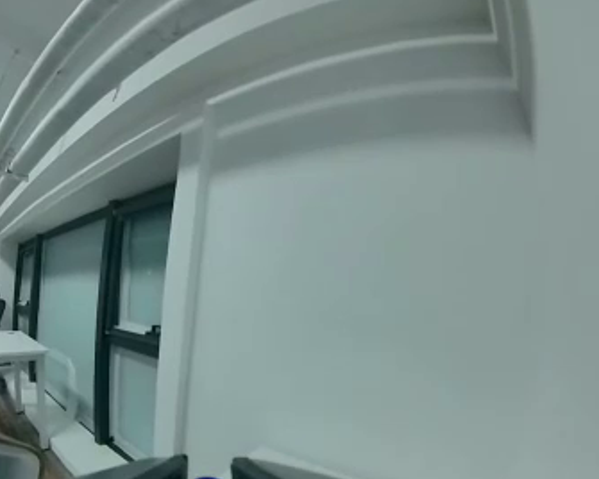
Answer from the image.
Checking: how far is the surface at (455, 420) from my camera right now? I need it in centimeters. 49.0 cm, roughly.
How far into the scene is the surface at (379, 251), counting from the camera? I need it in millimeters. It's 660 mm away.
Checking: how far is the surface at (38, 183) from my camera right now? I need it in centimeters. Estimated at 152.4 cm.
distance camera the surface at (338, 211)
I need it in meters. Close to 0.725 m.
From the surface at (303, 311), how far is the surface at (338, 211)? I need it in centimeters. approx 26.8 cm
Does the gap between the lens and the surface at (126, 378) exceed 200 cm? nope
